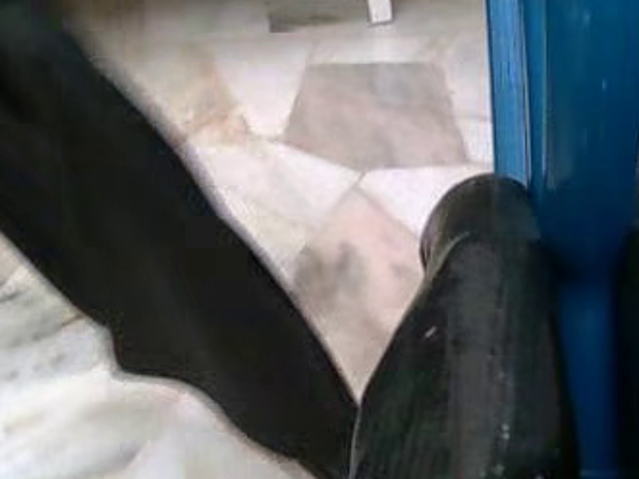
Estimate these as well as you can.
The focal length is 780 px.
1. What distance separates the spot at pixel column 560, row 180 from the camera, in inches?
Roughly 2.7 in.
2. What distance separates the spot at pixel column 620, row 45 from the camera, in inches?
Roughly 2.5 in.
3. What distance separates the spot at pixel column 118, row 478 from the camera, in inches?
Roughly 36.2 in.
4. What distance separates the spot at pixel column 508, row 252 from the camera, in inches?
Roughly 2.8 in.
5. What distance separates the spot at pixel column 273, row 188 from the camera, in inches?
Roughly 46.0 in.
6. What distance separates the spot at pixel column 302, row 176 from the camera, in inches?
Roughly 46.2 in.
